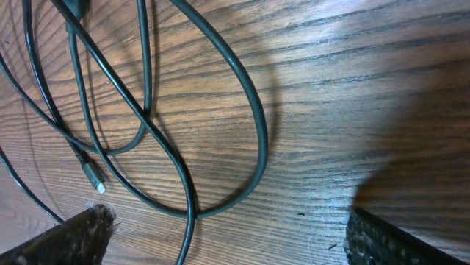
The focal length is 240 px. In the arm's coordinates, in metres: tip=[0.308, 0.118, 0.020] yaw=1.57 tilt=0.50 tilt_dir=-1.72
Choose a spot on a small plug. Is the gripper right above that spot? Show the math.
Small plug: pixel (90, 168)
Where the gripper would land: (259, 185)
Error right in the image ≈ -0.150 m
Error up in the image ≈ -0.032 m, after correcting for the viewing angle (in raw pixels, the point is above the landing spot)
Image right, in the arm's axes = (cos(yaw), sin(yaw)) = (cos(1.57), sin(1.57)) = (0.001, 1.000)
Image up, in the arm's axes = (-sin(yaw), cos(yaw)) = (-1.000, 0.001)
Move = error right × image right + error up × image up = -0.150 × (0.001, 1.000) + (-0.032) × (-1.000, 0.001) = (0.032, -0.150) m
Target = tip + move = (0.308, 0.118) + (0.032, -0.150) = (0.340, -0.032) m
Distance to move = √(0.032² + (-0.150)²) = 0.153 m
Lined up (within 0.02 m)? 0.153 ≥ 0.02, so no
